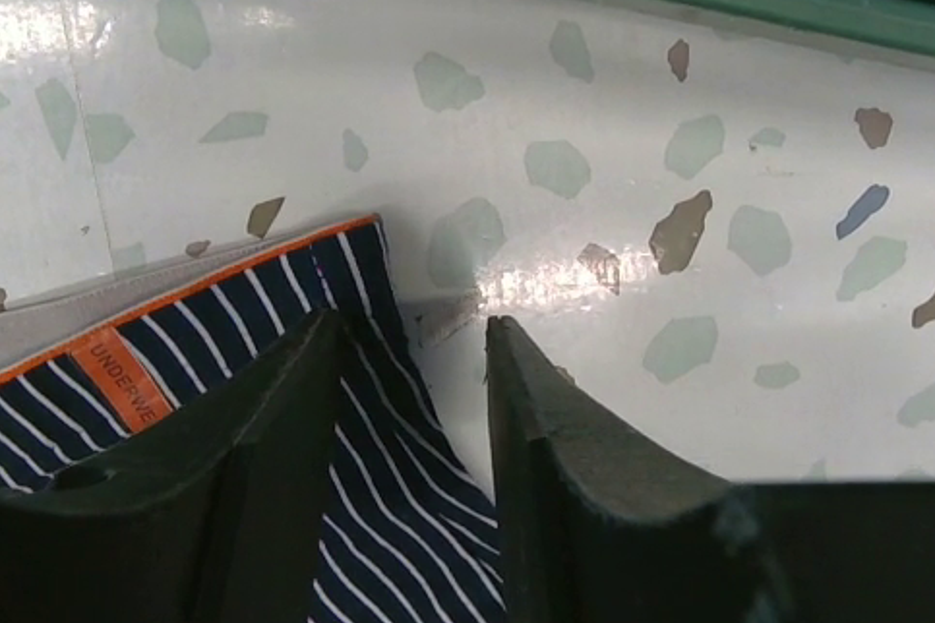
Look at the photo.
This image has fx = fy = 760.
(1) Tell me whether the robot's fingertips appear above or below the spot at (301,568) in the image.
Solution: Above
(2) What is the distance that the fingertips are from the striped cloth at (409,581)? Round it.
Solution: About 3 inches
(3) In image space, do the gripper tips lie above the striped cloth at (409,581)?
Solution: Yes
